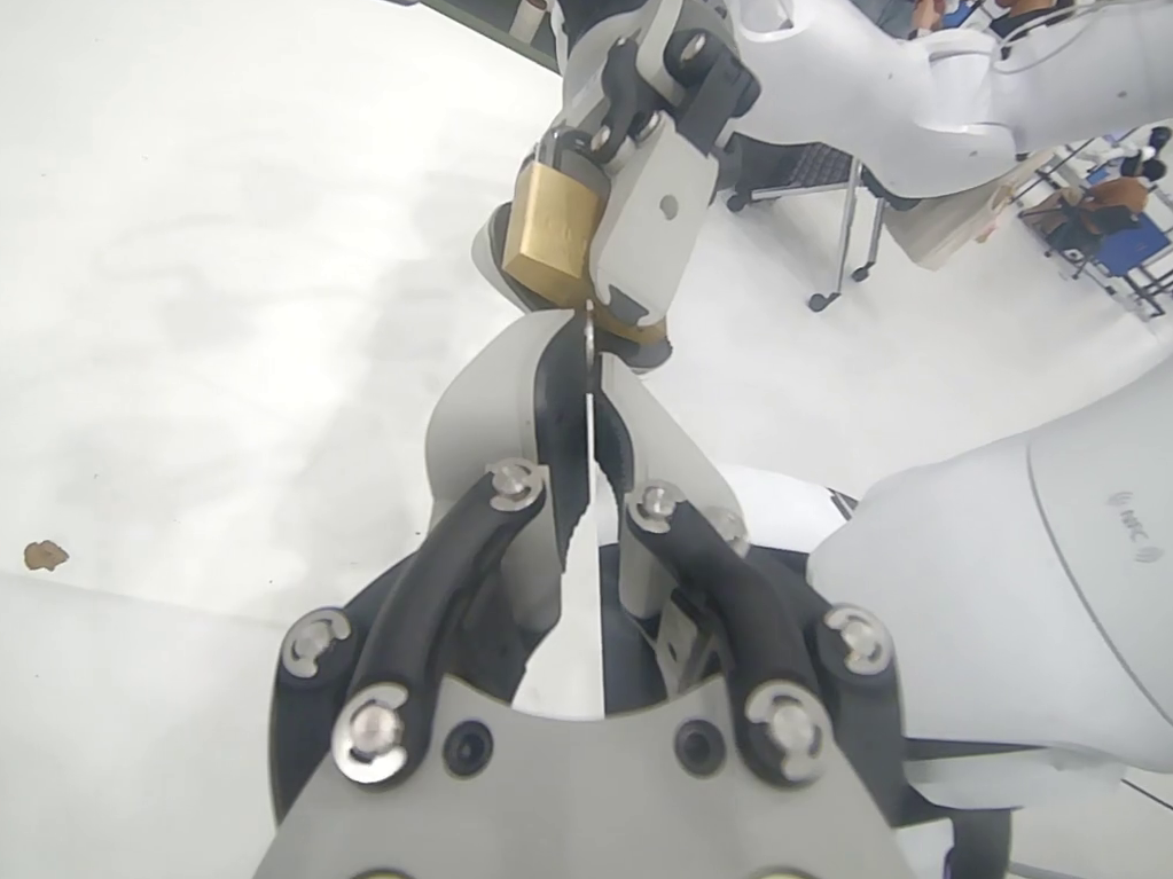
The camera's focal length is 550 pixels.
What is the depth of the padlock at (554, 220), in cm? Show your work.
Actual size: about 3.1 cm
Edges: (543, 298), (561, 172)
Size in the image = sqrt((561 - 543)^2 + (298 - 172)^2) = 127 px
Distance from the camera = focal length * actual size / size in the image = 550 * 3.1 / 127 = 13.4 cm
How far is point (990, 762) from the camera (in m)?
0.349
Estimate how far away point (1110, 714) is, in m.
0.271
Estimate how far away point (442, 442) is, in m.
0.104
